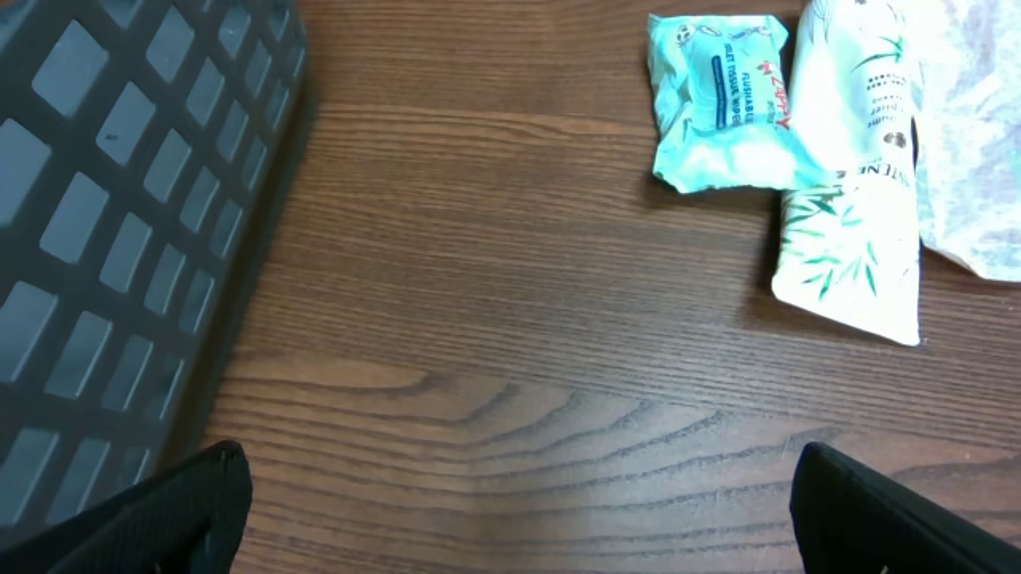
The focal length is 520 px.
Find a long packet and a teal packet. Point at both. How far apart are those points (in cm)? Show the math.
Long packet: pixel (846, 276), depth ≈ 22.5 cm
Teal packet: pixel (728, 144), depth ≈ 24.9 cm
Difference in the image plane ≈ 7.7 cm
Depth difference = 24.9 − 22.5 = 2.4 cm
Total distance = √(difference in the image plane² + depth difference²) = √(7.7² + 2.4²) = 8.1 cm
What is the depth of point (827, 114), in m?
0.254
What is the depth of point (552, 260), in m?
0.268
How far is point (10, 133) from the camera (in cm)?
13.3
